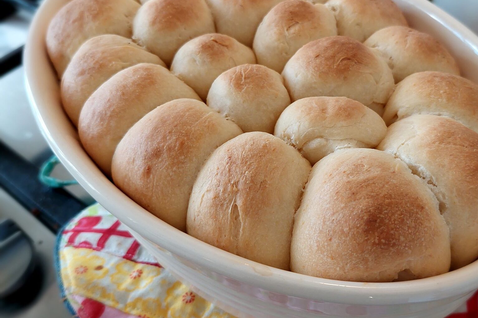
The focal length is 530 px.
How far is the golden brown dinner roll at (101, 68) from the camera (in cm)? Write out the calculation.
Edge pixels: (70, 119), (160, 58)
Real size: about 8.6 cm
Apparent size = sqrt((160 - 70)^2 + (119 - 58)^2) = 109 px
Depth = focal length * real size / apparent size = 530 * 8.6 / 109 = 41.8 cm
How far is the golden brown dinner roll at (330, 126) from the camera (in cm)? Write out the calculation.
Edge pixels: (280, 138), (374, 111)
Real size: about 6.5 cm
Apparent size = sqrt((374 - 280)^2 + (138 - 111)^2) = 98 px
Depth = focal length * real size / apparent size = 530 * 6.5 / 98 = 35.2 cm
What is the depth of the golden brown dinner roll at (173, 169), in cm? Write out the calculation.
Edge pixels: (202, 101), (142, 206)
Real size: about 8.0 cm
Apparent size = sqrt((202 - 142)^2 + (206 - 101)^2) = 121 px
Depth = focal length * real size / apparent size = 530 * 8.0 / 121 = 35.0 cm
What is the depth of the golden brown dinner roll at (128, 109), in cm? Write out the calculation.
Edge pixels: (85, 150), (174, 75)
Real size: about 8.5 cm
Apparent size = sqrt((174 - 85)^2 + (150 - 75)^2) = 116 px
Depth = focal length * real size / apparent size = 530 * 8.5 / 116 = 38.8 cm
